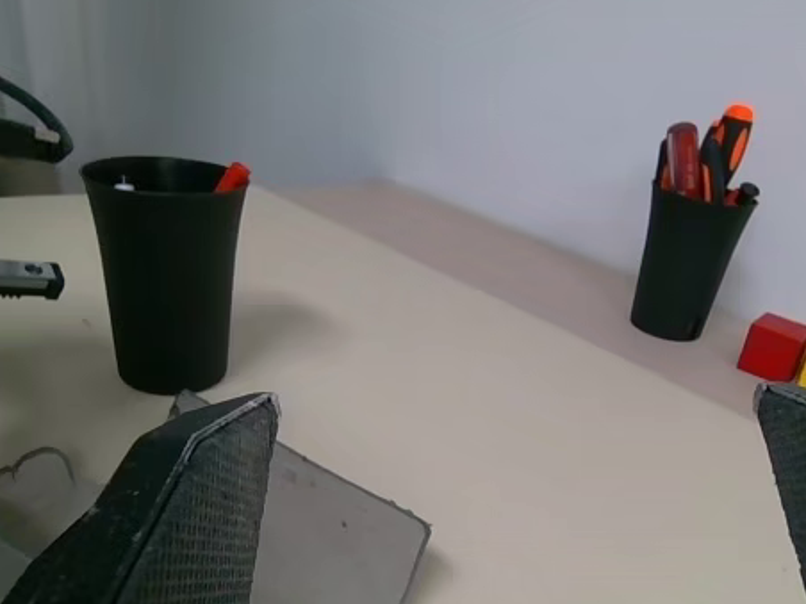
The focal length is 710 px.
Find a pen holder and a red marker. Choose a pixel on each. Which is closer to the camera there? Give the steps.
Pen holder: pixel (673, 309), depth ~ 55.9 cm
Red marker: pixel (236, 175), depth ~ 37.6 cm
Comparison: 37.6 < 55.9
Closer to the camera: red marker
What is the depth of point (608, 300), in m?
0.63
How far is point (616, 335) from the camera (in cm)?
55.4
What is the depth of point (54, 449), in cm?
31.3
